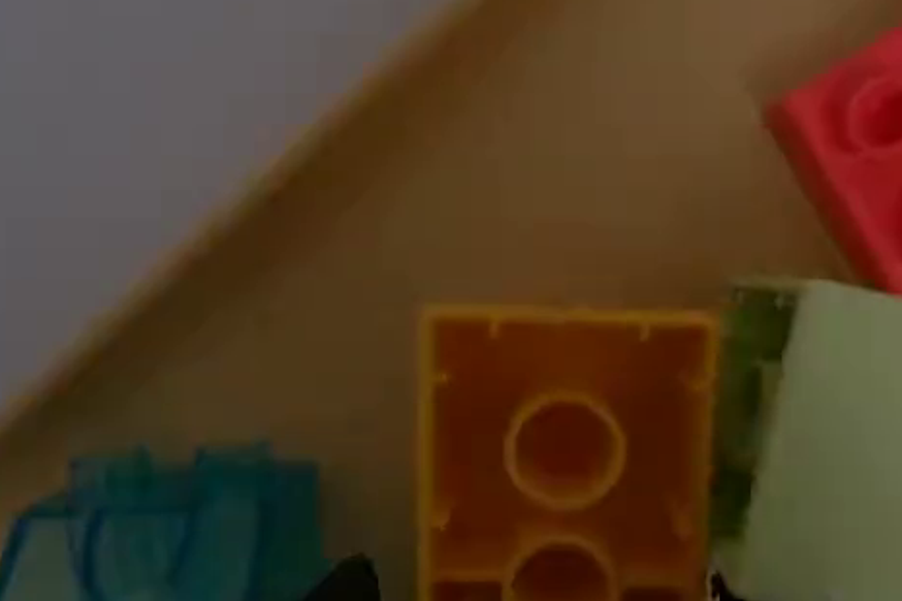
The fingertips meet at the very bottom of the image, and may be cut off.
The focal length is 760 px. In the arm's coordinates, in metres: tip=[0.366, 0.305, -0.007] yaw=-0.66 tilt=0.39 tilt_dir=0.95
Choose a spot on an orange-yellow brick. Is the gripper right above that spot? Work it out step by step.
Orange-yellow brick: pixel (567, 514)
Going straight down, the gripper lands at: (553, 592)
Gap right in the picture ≈ 0.001 m
Gap up in the picture ≈ 0.015 m
Picture right, in the arm's axes = (cos(yaw), sin(yaw)) = (cos(-0.66), sin(-0.66)) = (0.790, -0.613)
Picture up, in the arm's axes = (-sin(yaw), cos(yaw)) = (0.613, 0.790)
Move = gap right * picture right + gap up * picture up = 0.001 * (0.790, -0.613) + 0.015 * (0.613, 0.790) = (0.010, 0.011) m
Goal = tip + move = (0.366, 0.305) + (0.010, 0.011) = (0.376, 0.316) m
Distance to move = sqrt(0.010^2 + 0.011^2) = 0.015 m
Lined up (within 0.02 m)? 0.015 < 0.02, so yes
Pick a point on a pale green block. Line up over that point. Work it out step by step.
Pale green block: pixel (864, 448)
Going straight down, the gripper lands at: (553, 592)
Gap right in the picture ≈ 0.031 m
Gap up in the picture ≈ 0.023 m
Picture right, in the arm's axes = (cos(yaw), sin(yaw)) = (cos(-0.66), sin(-0.66)) = (0.790, -0.613)
Picture up, in the arm's axes = (-sin(yaw), cos(yaw)) = (0.613, 0.790)
Move = gap right * picture right + gap up * picture up = 0.031 * (0.790, -0.613) + 0.023 * (0.613, 0.790) = (0.039, -0.001) m
Goal = tip + move = (0.366, 0.305) + (0.039, -0.001) = (0.405, 0.304) m
Distance to move = sqrt(0.039^2 + (-0.001)^2) = 0.039 m
Lined up before the move (within 0.02 m)? 0.039 >= 0.02, so no
